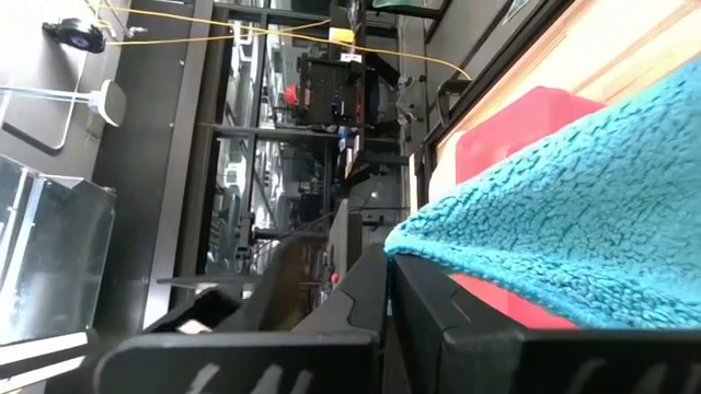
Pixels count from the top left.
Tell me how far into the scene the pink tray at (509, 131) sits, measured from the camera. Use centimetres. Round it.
35 cm.
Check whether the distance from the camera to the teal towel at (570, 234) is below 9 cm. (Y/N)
N.
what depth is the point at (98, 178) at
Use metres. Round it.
3.07 m.
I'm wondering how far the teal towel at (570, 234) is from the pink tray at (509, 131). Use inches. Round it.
10 in.
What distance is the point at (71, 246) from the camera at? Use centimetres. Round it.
248 cm.
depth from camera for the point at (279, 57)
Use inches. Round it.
140 in.
